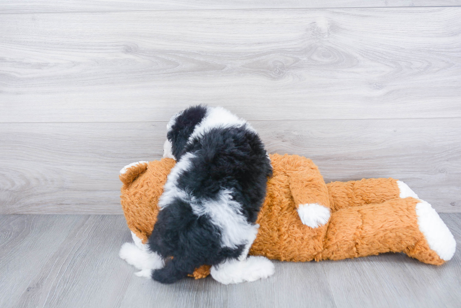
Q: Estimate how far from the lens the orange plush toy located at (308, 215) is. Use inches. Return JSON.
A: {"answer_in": 28}
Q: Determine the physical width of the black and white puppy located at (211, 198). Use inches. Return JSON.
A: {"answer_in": 7}
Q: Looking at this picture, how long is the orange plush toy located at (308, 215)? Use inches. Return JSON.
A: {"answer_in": 24}
